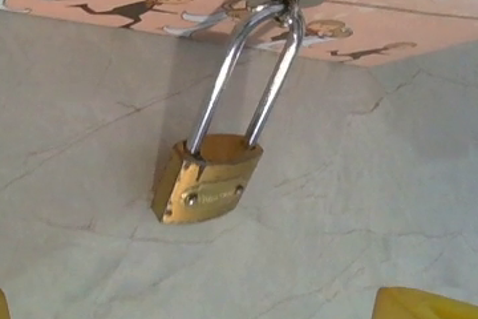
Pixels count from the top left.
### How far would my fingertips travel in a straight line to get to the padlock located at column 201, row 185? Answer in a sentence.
Measured at the fingertips, my distance to the padlock located at column 201, row 185 is 6.2cm.

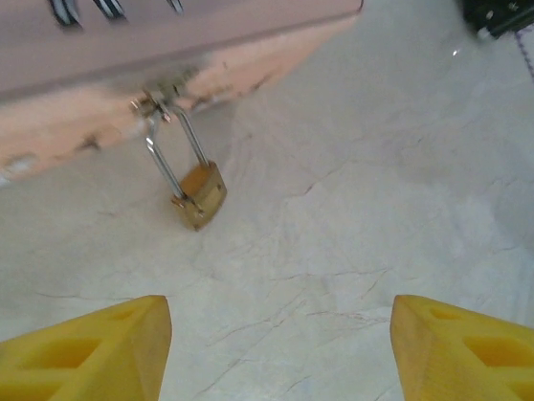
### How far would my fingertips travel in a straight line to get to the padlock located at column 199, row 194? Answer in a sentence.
Measured at the fingertips, my distance to the padlock located at column 199, row 194 is 10.6cm.

